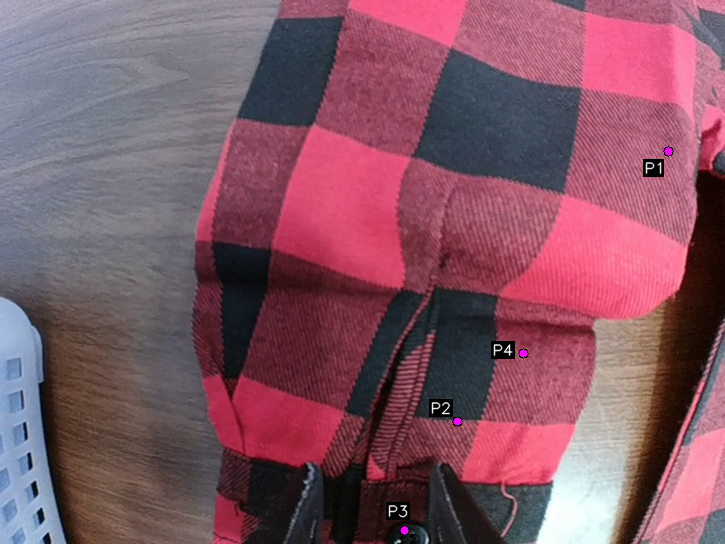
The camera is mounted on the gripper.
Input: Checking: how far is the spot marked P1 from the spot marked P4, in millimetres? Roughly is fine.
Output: Straight line: 67 millimeters.
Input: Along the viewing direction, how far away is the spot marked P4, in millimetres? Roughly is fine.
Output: Close to 91 millimeters.
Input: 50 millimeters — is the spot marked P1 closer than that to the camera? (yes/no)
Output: No
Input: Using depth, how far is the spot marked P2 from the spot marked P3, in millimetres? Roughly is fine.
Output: 36 millimeters or so.
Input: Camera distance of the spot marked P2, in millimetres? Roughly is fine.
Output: About 91 millimeters from the camera.
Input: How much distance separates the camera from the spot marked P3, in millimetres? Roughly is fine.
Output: Roughly 91 millimeters from the viewpoint.
